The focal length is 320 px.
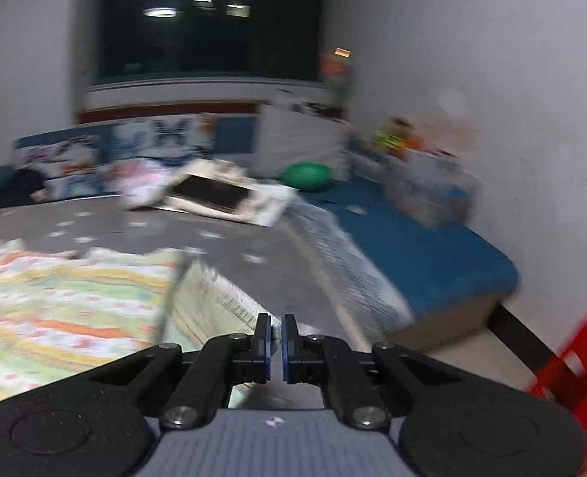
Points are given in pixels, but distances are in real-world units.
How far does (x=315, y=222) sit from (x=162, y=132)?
1.09m

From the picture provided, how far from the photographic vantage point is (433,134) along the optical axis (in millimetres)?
1584

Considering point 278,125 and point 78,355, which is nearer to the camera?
point 78,355

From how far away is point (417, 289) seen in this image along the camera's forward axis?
95.5 centimetres

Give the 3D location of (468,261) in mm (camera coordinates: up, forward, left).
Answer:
(-88, 1117, -687)

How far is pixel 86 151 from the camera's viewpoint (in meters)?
1.58

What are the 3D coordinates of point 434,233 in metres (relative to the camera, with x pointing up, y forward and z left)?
(0.026, 1.322, -0.624)

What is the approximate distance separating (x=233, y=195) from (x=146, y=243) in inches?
7.77

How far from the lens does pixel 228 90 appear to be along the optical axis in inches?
93.91

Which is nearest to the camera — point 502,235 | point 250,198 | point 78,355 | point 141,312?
point 78,355

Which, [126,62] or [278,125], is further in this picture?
[126,62]

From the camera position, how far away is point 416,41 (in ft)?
5.11

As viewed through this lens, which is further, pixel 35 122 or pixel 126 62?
pixel 126 62

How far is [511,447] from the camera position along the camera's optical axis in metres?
0.04

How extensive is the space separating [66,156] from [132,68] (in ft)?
3.85

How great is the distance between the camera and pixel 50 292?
0.29 metres

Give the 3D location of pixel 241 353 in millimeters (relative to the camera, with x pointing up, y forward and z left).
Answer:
(-36, 95, 16)

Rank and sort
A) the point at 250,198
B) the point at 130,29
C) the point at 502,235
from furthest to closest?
the point at 130,29 → the point at 502,235 → the point at 250,198

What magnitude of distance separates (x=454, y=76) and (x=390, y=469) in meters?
1.79

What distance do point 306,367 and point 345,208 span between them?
1417mm

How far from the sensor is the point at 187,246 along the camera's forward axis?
1.490ft

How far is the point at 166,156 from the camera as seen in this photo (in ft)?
5.69

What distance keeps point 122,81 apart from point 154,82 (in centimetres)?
33.3
